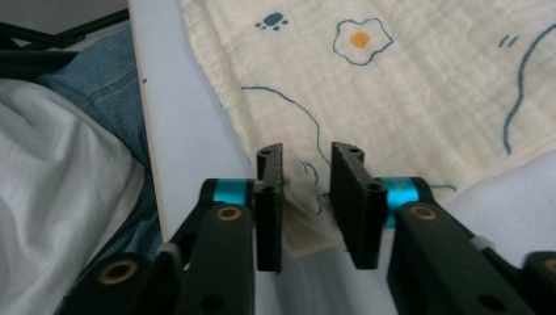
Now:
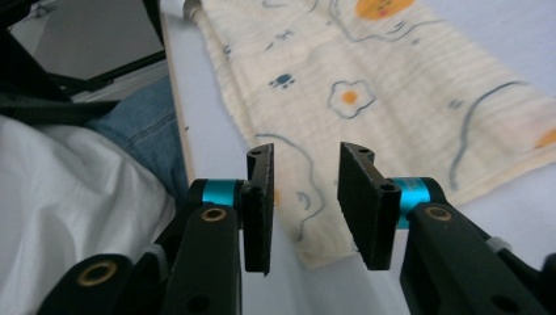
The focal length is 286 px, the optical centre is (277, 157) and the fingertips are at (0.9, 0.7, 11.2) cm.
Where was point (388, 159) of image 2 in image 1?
[416, 115]
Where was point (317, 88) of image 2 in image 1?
[318, 29]
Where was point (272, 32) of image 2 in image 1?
out of view
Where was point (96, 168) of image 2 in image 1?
[45, 130]
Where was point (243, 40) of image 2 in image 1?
out of view
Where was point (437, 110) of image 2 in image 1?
[480, 51]
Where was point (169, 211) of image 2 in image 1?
[137, 181]
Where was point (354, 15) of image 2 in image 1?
out of view
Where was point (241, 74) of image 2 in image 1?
[219, 13]
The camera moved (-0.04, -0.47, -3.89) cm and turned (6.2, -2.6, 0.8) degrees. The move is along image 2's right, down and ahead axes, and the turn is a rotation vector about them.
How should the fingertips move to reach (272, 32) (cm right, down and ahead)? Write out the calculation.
In image 1: out of view, so can't triangulate
Depth ≈ 23.5 cm
Right of the camera = (x − centre x) × depth ÷ focal length = (272 − 277) × 23.5 ÷ 286 = -0.4 cm
Down from the camera = (y − centre y) × depth ÷ focal length = (32 − 157) × 23.5 ÷ 286 = -10.3 cm
Offset = (right, down, depth) − fingertips = (-0.4, -10.3, 23.5) − (0.9, 0.7, 11.2) = (-1.3, -11.0, 12.3) cm
Would the fingertips close on that exact spot? no
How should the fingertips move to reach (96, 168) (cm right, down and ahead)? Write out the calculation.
In image 1: (45, 130)
Lens distortion: small
With the camera's turn undone = (45, 130) rotated by (-6.2, 2.6, -0.8) degrees = (66, 164)
Shift in x = 66 − 96 = -30 px
Pixels from centre = 66 − 277 = -211 px
Depth = (focal length × move right − pixels from centre × move ahead) ÷ shift = (286 × (-0.04) − (-211) × (-3.89)) ÷ (-30) = (-11.44 − 820.79) ÷ (-30) = -832.23 ÷ (-30) = 27.7 cm
Right of the camera ≈ -17.7 cm
Down from the camera ≈ 1.1 cm
Offset = (right, down, depth) − fingertips = (-17.7, 1.1, 27.7) − (0.9, 0.7, 11.2) = (-18.6, 0.4, 16.5) cm
Would the fingertips close on that exact spot? no
